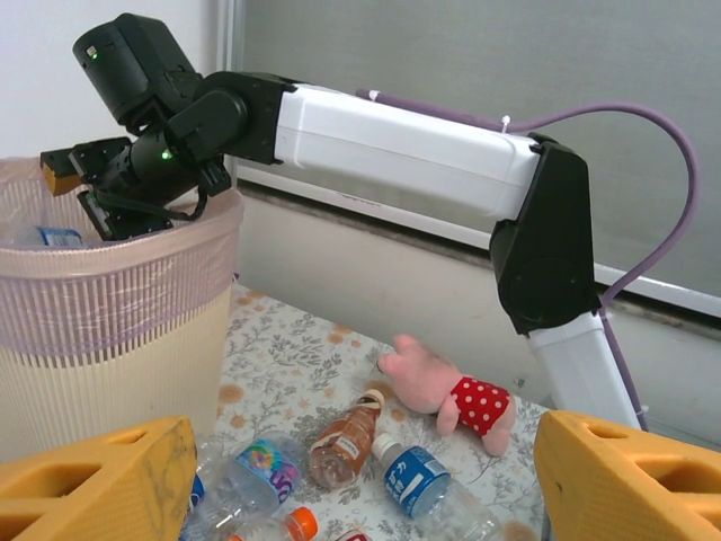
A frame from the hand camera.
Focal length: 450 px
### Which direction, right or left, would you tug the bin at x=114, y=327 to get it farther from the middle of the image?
Left.

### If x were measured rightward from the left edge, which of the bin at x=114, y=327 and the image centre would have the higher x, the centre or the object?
The centre.

